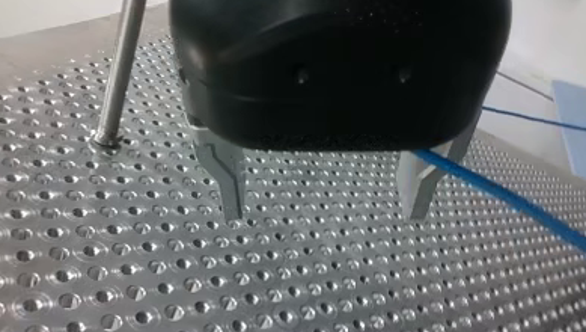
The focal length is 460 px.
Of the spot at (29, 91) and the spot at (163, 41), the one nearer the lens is the spot at (29, 91).
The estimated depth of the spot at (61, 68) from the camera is 35.6 centimeters.
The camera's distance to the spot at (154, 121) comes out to 34.7 centimeters.
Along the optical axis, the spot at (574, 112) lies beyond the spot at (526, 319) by 69.9 centimeters.
